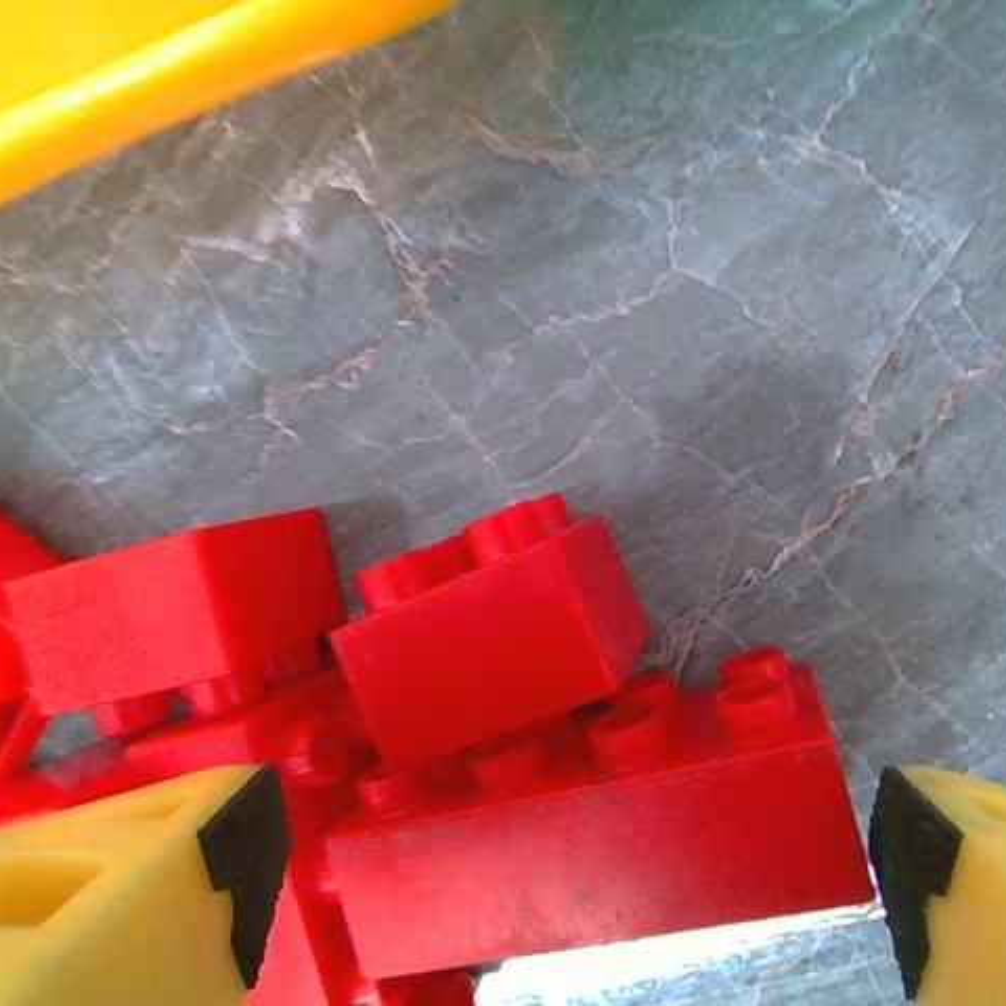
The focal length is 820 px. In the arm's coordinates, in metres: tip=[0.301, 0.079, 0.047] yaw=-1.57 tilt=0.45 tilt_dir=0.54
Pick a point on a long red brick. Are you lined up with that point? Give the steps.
Long red brick: pixel (598, 849)
Spot straight below the gripper: (580, 800)
Error right in the picture: about 0.002 m
Error up in the picture: about -0.006 m
Picture right, in the arm's axes = (cos(yaw), sin(yaw)) = (cos(-1.57), sin(-1.57)) = (0.001, -1.000)
Picture up, in the arm's axes = (-sin(yaw), cos(yaw)) = (1.000, 0.001)
Move = error right * picture right + error up * picture up = 0.002 * (0.001, -1.000) + (-0.006) * (1.000, 0.001) = (-0.006, -0.002) m
New position = tip + move = (0.301, 0.079) + (-0.006, -0.002) = (0.295, 0.077) m
Length of the move = sqrt((-0.006)^2 + (-0.002)^2) = 0.006 m
Lined up (within 0.02 m)? 0.006 < 0.02, so yes
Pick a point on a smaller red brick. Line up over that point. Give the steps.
Smaller red brick: pixel (495, 640)
Spot straight below the gripper: (580, 800)
Error right in the picture: about -0.010 m
Error up in the picture: about 0.018 m
Picture right, in the arm's axes = (cos(yaw), sin(yaw)) = (cos(-1.57), sin(-1.57)) = (0.001, -1.000)
Picture up, in the arm's axes = (-sin(yaw), cos(yaw)) = (1.000, 0.001)
Move = error right * picture right + error up * picture up = -0.010 * (0.001, -1.000) + 0.018 * (1.000, 0.001) = (0.018, 0.010) m
New position = tip + move = (0.301, 0.079) + (0.018, 0.010) = (0.319, 0.089) m
Length of the move = sqrt(0.018^2 + 0.010^2) = 0.021 m
Lined up before the move (within 0.02 m)? 0.021 >= 0.02, so no
